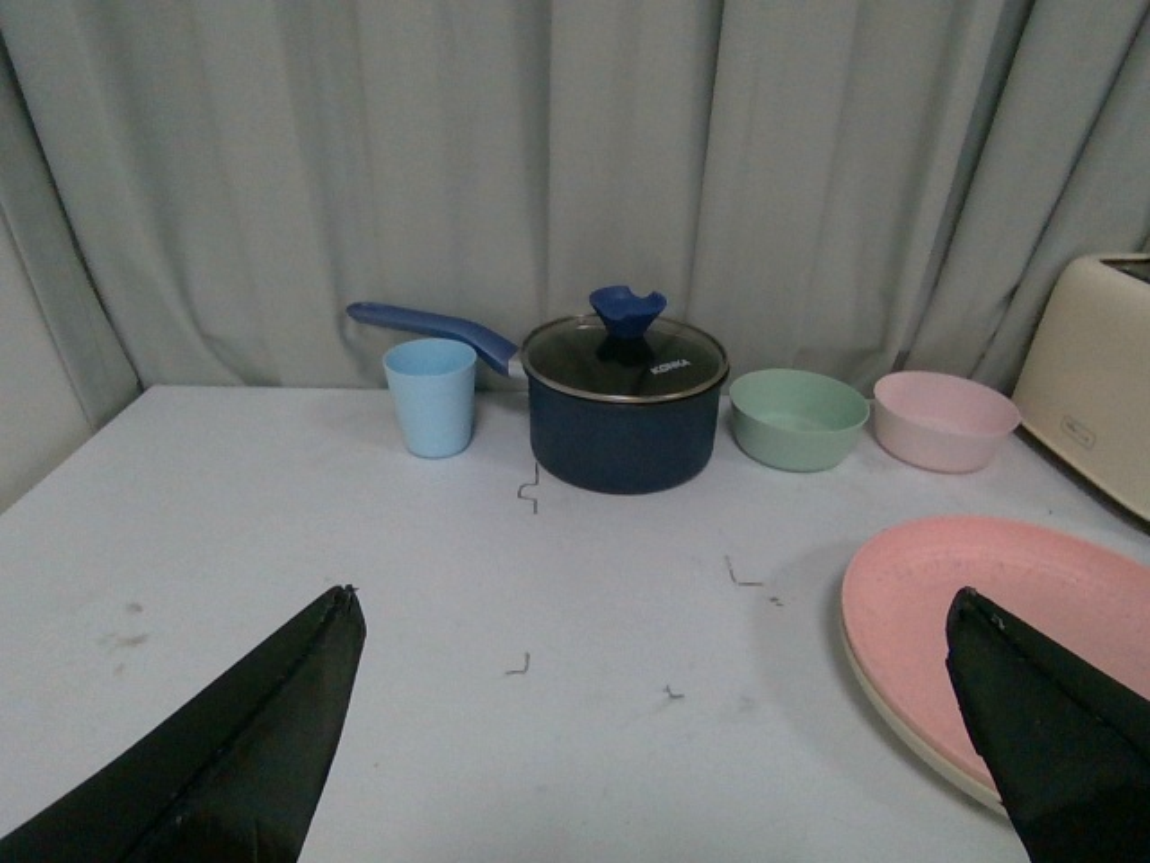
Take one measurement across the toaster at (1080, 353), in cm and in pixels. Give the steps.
True size ≈ 18.3 cm
Endpoints: (1080, 258), (1080, 473)
Size in pixels = 473 - 258 = 215 px
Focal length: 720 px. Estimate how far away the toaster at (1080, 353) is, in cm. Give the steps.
Depth = focal length * true size / size in pixels = 720 * 18.3 / 215 = 61.3 cm
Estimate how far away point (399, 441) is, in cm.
64.3
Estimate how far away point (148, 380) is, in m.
0.714
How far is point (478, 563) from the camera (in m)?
0.503
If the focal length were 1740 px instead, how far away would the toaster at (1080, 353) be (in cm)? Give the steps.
Depth = focal length * true size / size in pixels = 1740 * 18.3 / 215 = 148.1 cm
